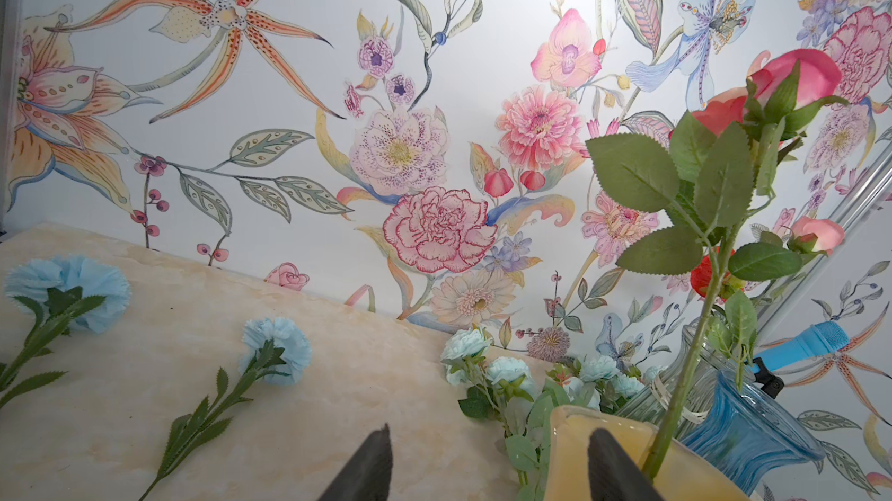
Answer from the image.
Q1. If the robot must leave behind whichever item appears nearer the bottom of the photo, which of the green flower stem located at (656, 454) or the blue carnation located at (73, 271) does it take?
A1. the blue carnation

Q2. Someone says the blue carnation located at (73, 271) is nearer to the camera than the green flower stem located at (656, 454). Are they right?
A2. no

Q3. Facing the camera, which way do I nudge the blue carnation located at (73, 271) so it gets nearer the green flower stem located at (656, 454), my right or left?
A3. left

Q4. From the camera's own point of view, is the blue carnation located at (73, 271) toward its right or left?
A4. left

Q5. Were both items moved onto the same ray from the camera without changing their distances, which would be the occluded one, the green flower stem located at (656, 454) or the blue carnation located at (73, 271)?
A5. the blue carnation

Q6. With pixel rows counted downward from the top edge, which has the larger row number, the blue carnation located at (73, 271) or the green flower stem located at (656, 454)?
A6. the green flower stem

